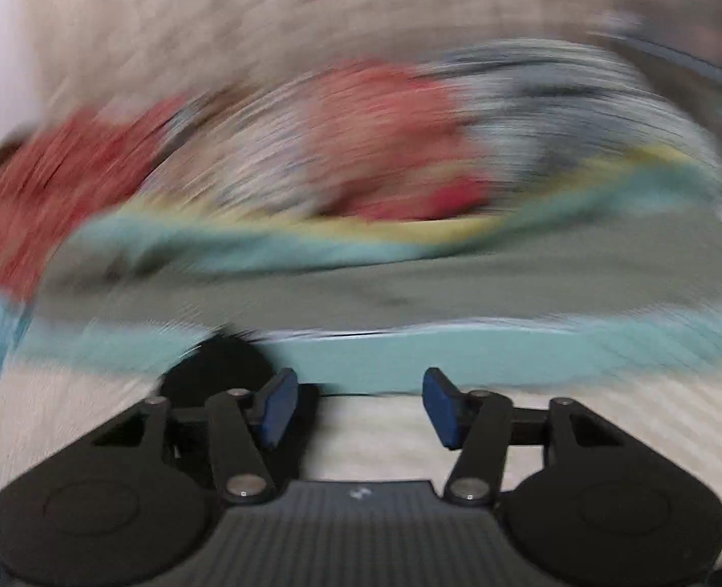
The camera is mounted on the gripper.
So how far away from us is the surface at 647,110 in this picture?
about 486mm
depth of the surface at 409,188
about 560mm
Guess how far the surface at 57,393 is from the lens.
about 465mm
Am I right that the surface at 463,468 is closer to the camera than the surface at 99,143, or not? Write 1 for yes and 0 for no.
1
